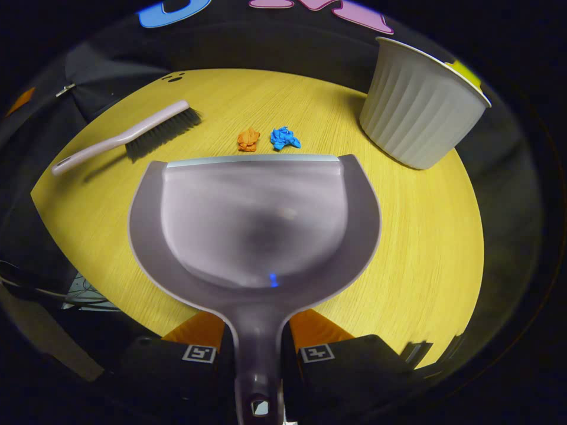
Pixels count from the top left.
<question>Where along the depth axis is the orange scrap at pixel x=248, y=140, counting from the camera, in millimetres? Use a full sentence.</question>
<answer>Along the camera's viewing axis, the orange scrap at pixel x=248, y=140 is 247 mm out.</answer>
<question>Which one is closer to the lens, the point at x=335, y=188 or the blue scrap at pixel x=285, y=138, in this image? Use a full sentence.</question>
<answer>Of the blue scrap at pixel x=285, y=138 and the point at x=335, y=188, the one nearer the lens is the point at x=335, y=188.</answer>
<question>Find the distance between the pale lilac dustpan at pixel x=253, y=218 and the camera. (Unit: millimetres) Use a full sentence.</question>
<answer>The pale lilac dustpan at pixel x=253, y=218 has a depth from the camera of 177 mm.</answer>
